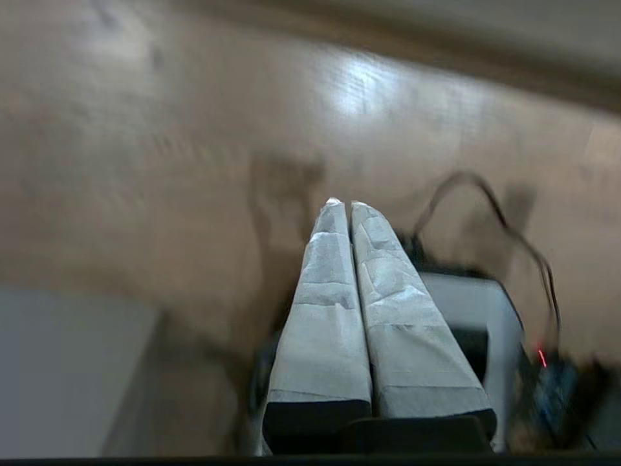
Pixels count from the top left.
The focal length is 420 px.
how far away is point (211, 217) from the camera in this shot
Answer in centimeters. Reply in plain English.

Point (211, 217) sits 91.4 centimeters from the camera.

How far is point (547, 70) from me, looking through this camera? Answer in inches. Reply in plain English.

Along the camera's viewing axis, point (547, 70) is 35.1 inches out.

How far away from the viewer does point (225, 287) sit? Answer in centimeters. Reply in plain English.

Point (225, 287) appears at a camera distance of 96.7 centimeters.

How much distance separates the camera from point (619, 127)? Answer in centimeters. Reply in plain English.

The camera is separated from point (619, 127) by 94.8 centimeters.

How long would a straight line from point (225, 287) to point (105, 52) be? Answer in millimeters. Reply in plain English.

Between point (225, 287) and point (105, 52), the distance is 532 millimeters.

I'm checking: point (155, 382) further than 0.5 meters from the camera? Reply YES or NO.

YES

